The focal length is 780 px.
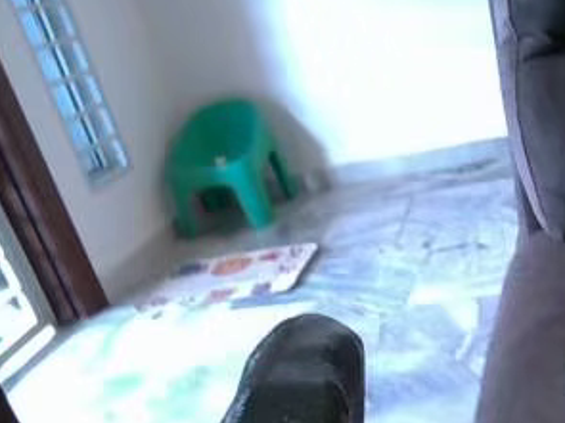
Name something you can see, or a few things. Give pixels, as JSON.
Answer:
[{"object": "louvred window", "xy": [37, 8]}]

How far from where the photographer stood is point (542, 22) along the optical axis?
0.72 metres

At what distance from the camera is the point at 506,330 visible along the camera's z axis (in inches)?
25.21

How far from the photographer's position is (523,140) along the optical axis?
2.484 feet

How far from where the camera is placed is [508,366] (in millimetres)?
568

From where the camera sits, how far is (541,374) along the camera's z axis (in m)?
0.53

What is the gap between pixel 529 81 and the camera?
0.74 meters

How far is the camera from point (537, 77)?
73.6 cm

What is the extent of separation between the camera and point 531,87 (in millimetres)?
741
